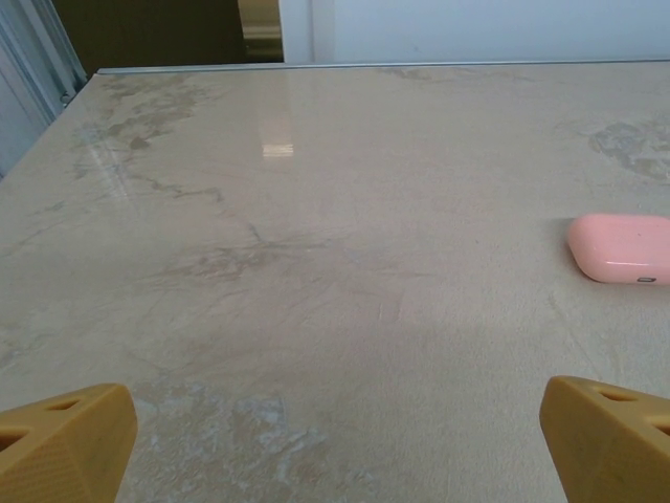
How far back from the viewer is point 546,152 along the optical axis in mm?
310

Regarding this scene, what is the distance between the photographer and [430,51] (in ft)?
1.669

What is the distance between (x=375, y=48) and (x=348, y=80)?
14.2cm

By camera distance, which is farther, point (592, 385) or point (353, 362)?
point (353, 362)

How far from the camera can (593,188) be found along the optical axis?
0.281 m

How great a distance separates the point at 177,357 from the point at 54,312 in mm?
80

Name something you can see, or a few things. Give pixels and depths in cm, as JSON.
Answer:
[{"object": "pink case", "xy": [620, 246], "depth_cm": 21.6}]

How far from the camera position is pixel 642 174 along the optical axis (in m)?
0.289

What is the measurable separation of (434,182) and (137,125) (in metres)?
0.258

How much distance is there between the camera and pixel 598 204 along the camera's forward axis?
26.9 cm

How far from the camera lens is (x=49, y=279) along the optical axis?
0.238 m

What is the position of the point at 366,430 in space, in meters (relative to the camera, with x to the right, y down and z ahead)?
(0.016, 0.078, 0.176)

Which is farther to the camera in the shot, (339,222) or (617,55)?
(617,55)

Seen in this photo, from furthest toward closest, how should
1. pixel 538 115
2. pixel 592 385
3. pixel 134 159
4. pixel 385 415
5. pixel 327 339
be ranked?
1. pixel 538 115
2. pixel 134 159
3. pixel 327 339
4. pixel 385 415
5. pixel 592 385

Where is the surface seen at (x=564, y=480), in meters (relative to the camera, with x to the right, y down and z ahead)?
(0.048, 0.048, 0.083)

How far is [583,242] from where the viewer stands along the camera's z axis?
225 mm

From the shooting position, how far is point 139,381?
0.193 metres

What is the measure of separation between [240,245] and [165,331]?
6.7 centimetres
